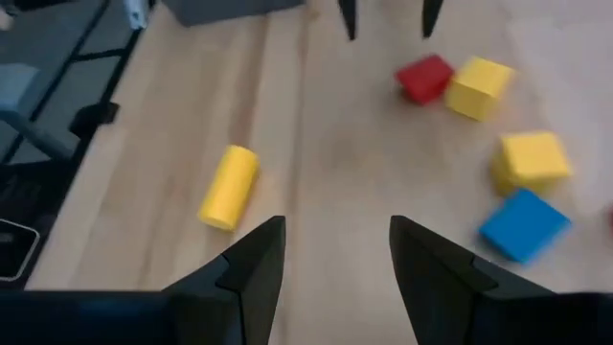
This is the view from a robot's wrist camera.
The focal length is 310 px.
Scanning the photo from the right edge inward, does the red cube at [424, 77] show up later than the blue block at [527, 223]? yes
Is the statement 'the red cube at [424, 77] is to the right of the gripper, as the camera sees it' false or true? true
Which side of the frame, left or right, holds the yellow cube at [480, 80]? right
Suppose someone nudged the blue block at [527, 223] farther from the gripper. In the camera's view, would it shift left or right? right
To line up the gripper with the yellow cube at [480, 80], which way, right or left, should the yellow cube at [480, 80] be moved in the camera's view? left
